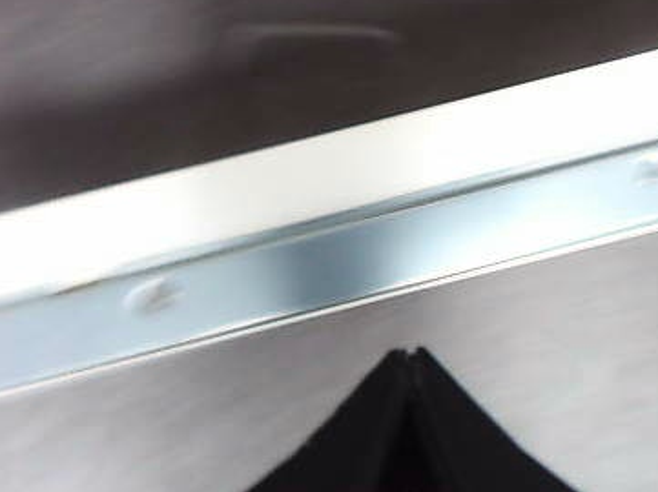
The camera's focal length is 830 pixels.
1. Let me know the depth of the spot at (556, 399). No need to be exact.
260mm
2. From where this photo was taken, how far away is the spot at (42, 350)? No need to be exact.
205mm
3. Is the spot at (294, 394) at less than 160mm from the camera? Reply YES or NO.
NO
4. Judging by depth only, is the spot at (376, 418) nearer to the viewer than the spot at (112, 308)? Reply YES or NO.
YES
